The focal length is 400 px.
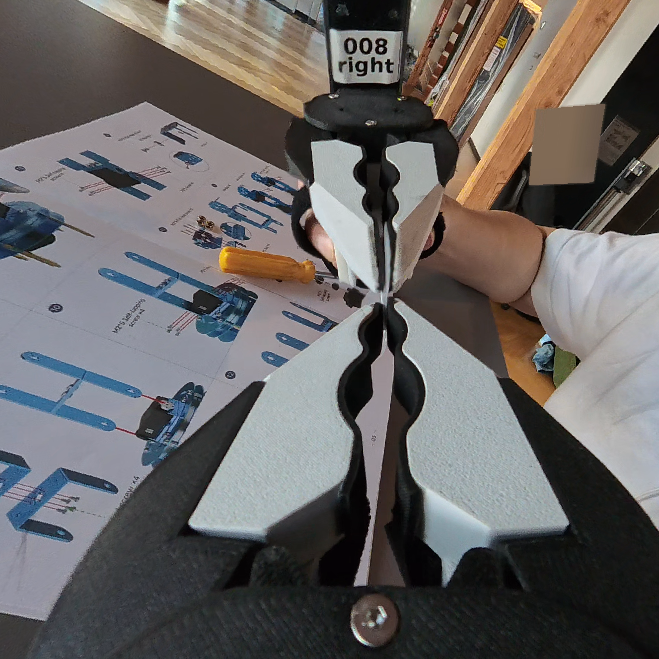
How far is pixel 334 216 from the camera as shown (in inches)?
6.78

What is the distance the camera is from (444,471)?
2.77 inches

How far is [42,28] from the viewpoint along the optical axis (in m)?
0.47

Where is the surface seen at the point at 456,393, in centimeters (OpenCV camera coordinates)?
(3.0, 1.5, 8.8)

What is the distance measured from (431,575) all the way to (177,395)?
0.487 feet

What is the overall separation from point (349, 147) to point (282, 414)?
164 mm

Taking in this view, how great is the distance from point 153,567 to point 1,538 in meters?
0.13

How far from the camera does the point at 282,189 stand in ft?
1.40

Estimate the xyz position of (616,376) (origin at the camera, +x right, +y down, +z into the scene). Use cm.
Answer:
(23.0, 3.7, 28.7)

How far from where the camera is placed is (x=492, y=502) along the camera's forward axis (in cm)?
6.4

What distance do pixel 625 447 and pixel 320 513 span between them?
0.913 feet

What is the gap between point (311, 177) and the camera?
18.7cm

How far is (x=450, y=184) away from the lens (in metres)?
4.32

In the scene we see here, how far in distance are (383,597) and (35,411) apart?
0.604 ft

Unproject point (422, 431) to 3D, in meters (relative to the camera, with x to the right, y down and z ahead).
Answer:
(0.020, 0.021, 0.079)

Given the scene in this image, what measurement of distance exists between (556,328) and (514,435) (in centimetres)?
38.3

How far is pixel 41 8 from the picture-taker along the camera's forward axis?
511 mm

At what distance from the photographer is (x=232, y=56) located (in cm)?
436.1
